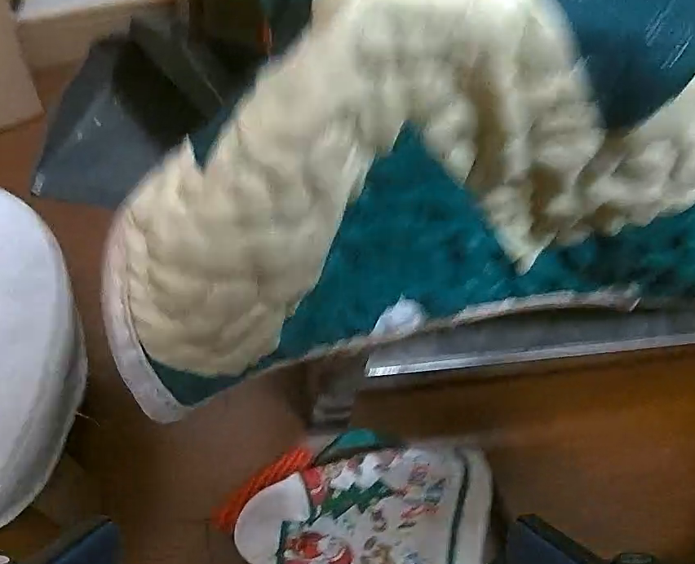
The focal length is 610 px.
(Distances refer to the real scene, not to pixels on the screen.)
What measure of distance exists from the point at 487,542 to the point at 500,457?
0.079 m

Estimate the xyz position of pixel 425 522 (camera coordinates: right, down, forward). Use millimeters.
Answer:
(57, 169, 409)

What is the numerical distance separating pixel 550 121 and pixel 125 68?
0.562 meters

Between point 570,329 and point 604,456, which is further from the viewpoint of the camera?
point 604,456

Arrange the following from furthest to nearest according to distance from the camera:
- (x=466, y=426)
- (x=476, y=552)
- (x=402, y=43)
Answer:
(x=466, y=426), (x=476, y=552), (x=402, y=43)

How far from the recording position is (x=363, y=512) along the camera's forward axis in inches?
15.83

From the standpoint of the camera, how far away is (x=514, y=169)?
203mm

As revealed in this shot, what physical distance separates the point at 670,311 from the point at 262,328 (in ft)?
1.235

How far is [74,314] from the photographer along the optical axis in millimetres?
334

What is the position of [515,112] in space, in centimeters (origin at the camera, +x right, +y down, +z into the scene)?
(5.0, -5.2, 17.5)

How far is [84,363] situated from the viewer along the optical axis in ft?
1.134

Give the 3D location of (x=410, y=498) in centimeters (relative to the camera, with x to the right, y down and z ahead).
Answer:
(4.6, 15.2, 41.2)

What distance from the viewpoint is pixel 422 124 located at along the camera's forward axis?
174mm

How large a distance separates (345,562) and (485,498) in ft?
0.405

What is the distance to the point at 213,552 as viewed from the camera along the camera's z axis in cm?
42.0

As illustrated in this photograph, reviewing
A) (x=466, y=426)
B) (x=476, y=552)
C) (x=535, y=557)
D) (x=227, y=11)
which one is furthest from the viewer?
(x=227, y=11)

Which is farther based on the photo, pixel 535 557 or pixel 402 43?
pixel 402 43

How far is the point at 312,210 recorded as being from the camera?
0.178 meters

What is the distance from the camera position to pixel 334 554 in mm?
388

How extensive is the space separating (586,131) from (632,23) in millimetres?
41

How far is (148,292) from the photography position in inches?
7.39

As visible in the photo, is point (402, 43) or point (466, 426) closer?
point (402, 43)

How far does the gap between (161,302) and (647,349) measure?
1.264ft
